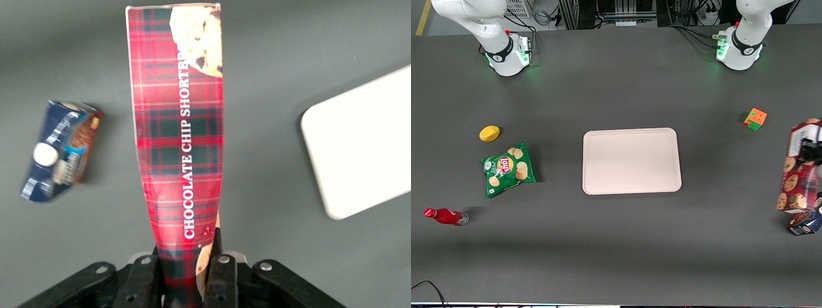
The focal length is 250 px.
the red cookie box seen at (179,138) camera distance	0.111 meters
shallower of the surface at (396,65) and the surface at (236,293)	The surface at (236,293)
lens-to-surface at (87,105) distance	0.469 meters
nearer to lens (the surface at (378,273) / the surface at (54,143))	The surface at (54,143)
lens-to-surface at (74,251) distance	0.527 meters
the surface at (134,253) depth estimate	0.540 meters
